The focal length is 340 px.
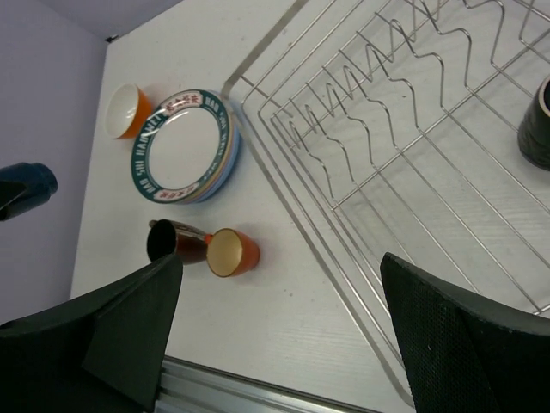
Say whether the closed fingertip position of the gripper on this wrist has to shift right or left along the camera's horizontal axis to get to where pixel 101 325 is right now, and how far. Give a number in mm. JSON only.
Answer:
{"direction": "left", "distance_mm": 43}

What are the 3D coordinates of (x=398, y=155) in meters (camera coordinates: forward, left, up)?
(0.390, -0.135, 0.065)

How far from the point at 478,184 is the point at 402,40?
0.204 meters

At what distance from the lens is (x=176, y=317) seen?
55.1 cm

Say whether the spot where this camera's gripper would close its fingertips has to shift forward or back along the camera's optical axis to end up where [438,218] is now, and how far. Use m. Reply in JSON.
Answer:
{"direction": "forward", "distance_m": 0.209}

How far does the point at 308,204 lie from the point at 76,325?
38.7cm

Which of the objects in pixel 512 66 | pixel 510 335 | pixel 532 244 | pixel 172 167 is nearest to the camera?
pixel 510 335

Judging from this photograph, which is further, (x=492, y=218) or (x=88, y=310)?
(x=492, y=218)

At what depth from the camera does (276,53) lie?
0.527 m

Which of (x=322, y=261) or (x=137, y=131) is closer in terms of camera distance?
(x=322, y=261)

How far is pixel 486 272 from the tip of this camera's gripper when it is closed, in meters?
0.270

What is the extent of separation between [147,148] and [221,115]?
6.18 inches

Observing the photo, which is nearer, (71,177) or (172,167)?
(172,167)

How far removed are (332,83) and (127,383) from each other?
442mm

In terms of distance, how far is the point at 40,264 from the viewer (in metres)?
0.745

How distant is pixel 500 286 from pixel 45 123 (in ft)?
3.009

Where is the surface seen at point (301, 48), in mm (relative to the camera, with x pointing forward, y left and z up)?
(500, -29, 242)

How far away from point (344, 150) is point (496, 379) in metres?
0.382

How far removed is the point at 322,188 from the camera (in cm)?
44.1

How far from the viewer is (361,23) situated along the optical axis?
450mm

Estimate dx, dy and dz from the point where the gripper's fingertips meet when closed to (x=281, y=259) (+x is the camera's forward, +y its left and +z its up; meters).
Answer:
(0.309, -0.001, -0.046)

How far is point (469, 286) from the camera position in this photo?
33.1cm

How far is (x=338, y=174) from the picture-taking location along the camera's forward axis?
0.432 meters

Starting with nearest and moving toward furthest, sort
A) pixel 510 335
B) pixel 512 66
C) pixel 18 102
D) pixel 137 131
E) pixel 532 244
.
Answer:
1. pixel 510 335
2. pixel 532 244
3. pixel 512 66
4. pixel 137 131
5. pixel 18 102

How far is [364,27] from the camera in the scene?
1.458 ft

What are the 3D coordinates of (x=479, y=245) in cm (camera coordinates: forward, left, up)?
(33.3, -19.7, -3.4)

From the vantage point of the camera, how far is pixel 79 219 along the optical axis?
0.820 m
